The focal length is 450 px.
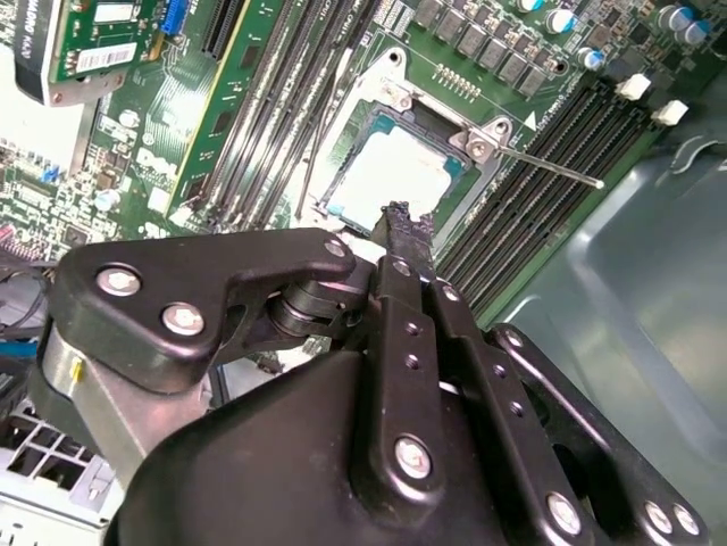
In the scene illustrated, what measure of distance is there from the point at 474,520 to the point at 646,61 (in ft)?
0.645

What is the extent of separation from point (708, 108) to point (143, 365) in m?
0.225

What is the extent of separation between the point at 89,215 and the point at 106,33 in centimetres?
11.9

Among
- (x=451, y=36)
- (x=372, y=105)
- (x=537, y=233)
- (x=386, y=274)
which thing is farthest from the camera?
(x=537, y=233)

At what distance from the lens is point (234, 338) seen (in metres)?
0.097

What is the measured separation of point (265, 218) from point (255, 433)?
175 millimetres

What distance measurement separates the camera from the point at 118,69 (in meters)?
0.170

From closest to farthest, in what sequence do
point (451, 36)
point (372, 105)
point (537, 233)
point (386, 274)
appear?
point (386, 274)
point (451, 36)
point (372, 105)
point (537, 233)

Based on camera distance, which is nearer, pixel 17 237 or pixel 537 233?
pixel 537 233

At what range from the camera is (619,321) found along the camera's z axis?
177 mm

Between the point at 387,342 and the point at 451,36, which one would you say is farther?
the point at 451,36

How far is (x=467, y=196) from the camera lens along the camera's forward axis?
0.216 meters

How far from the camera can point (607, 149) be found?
20.1 centimetres

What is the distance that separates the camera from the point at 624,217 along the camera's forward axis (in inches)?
8.06

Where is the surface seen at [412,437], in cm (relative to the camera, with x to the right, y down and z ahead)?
(0.7, 2.4, 6.5)

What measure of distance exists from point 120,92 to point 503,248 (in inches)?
7.64

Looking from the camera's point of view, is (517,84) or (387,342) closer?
(387,342)

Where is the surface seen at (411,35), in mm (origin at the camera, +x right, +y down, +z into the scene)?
(21, -96, 184)

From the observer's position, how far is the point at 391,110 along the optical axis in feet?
0.643

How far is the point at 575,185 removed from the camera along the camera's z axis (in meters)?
0.211

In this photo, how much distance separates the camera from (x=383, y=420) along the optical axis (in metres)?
0.065

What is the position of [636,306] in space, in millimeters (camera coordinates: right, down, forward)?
(107, 14, 173)

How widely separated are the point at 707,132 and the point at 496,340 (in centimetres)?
14.0
